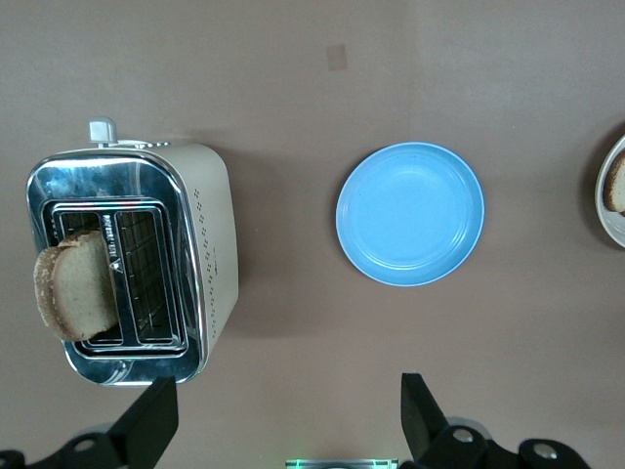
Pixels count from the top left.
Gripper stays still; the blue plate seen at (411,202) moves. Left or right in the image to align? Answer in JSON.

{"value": "left"}

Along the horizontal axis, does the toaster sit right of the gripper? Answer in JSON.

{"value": false}

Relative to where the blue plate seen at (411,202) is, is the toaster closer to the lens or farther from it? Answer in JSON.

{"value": "closer"}

